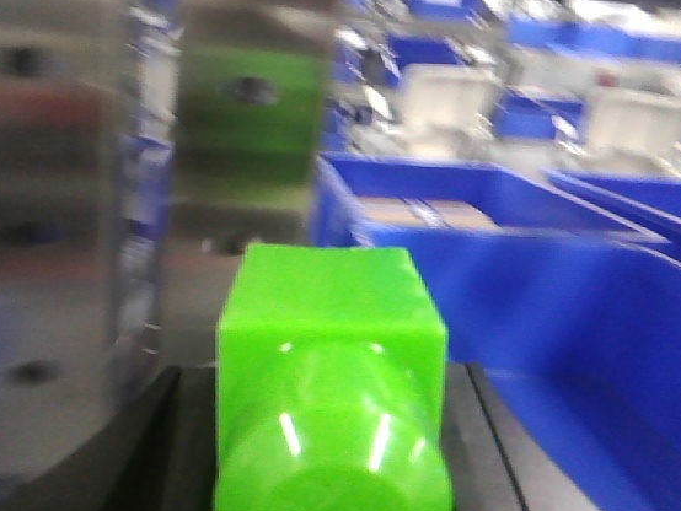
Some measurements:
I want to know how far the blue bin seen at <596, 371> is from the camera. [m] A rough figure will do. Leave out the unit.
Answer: 0.67
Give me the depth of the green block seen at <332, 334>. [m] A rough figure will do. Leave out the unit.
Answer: 0.09
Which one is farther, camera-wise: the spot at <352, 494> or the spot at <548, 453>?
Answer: spot at <548, 453>
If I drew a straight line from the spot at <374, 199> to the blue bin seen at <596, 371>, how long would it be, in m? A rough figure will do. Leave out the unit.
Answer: 0.46
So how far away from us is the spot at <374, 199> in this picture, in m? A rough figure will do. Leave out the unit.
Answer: 1.01
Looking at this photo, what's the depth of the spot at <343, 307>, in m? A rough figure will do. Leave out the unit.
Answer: 0.09
